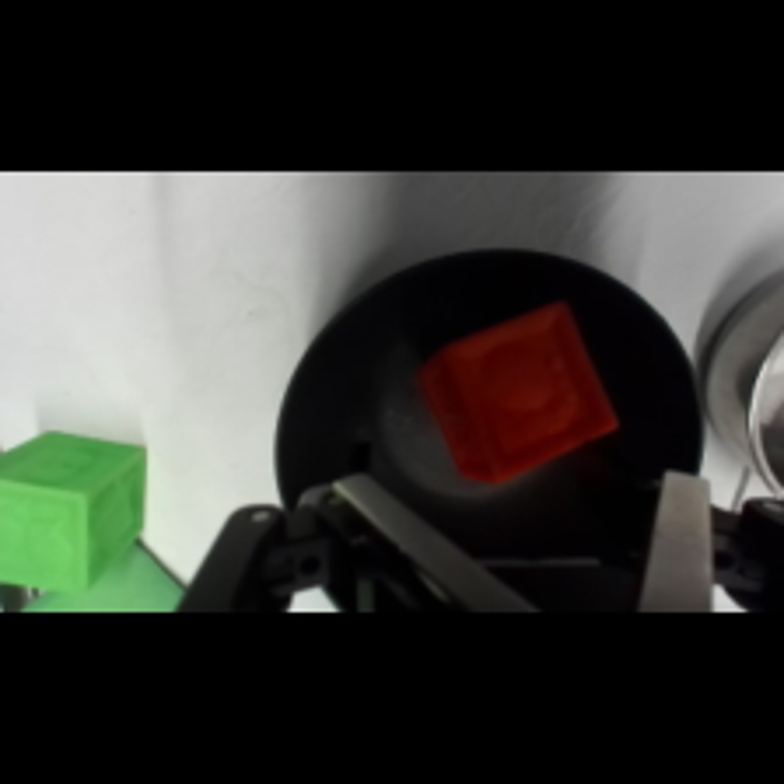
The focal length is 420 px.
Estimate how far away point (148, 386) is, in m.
0.231
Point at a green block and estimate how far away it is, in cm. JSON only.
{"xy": [68, 505], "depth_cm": 19.4}
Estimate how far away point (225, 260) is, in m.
0.213
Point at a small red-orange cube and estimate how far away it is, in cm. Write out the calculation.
Location: (512, 397)
Endpoints: (488, 329), (545, 464)
Size in pixels = sqrt((545 - 488)^2 + (464 - 329)^2) = 147 px
Physical size ≈ 5.8 cm
Depth = focal length * physical size / size in pixels = 420 * 5.8 / 147 = 16.6 cm
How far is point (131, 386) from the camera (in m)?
0.231
